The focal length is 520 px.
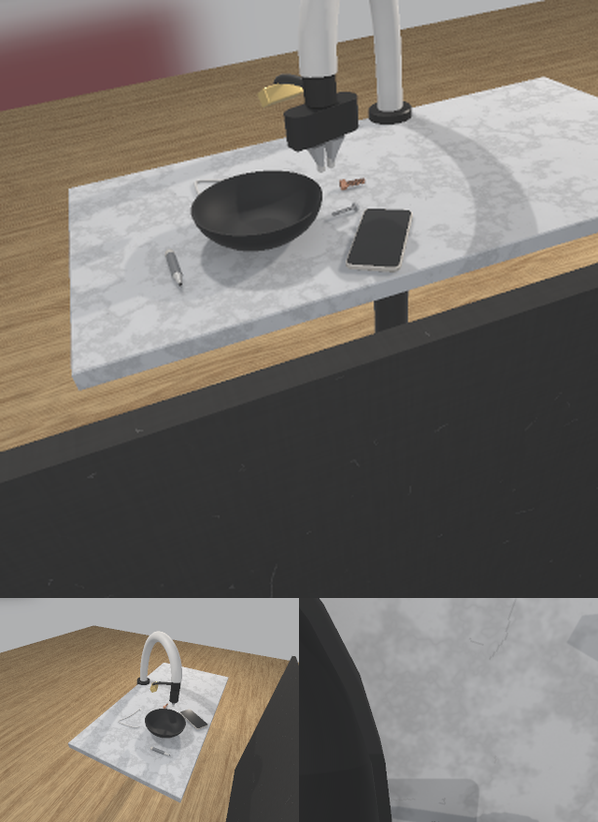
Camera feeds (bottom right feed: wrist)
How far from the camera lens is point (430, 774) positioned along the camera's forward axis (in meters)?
0.18

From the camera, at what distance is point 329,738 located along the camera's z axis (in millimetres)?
151

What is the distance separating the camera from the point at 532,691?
0.17 m

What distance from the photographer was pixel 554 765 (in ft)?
0.58

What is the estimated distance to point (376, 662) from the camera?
16.4cm
